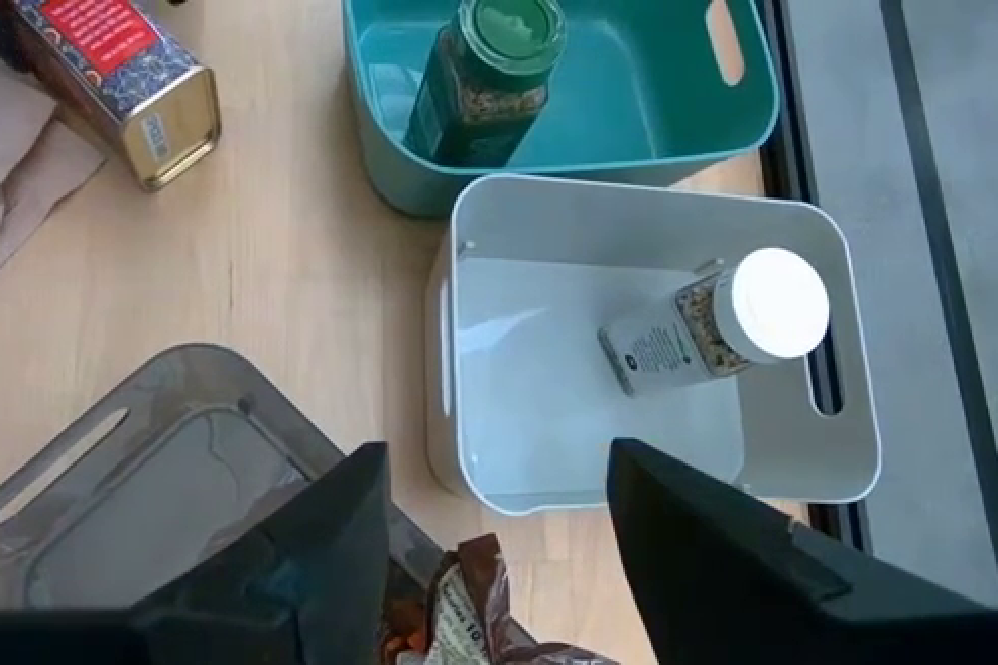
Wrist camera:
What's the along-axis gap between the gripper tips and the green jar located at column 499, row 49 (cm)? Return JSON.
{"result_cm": 18.2}
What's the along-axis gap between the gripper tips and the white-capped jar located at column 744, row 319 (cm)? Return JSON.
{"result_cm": 14.8}
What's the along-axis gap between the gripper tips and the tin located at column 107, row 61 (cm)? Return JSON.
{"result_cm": 18.6}
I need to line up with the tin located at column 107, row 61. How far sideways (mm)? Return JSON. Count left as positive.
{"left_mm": 141}
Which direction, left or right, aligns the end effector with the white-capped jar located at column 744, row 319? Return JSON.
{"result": "right"}
